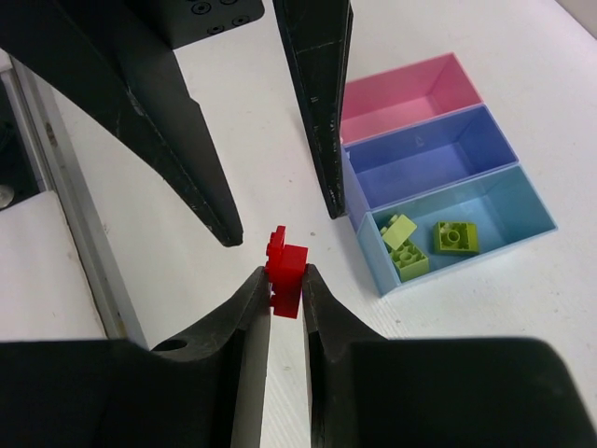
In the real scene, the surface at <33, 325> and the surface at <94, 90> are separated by 39 centimetres, point to point.
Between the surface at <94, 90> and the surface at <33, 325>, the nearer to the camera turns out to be the surface at <94, 90>.
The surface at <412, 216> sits 40 centimetres from the camera.
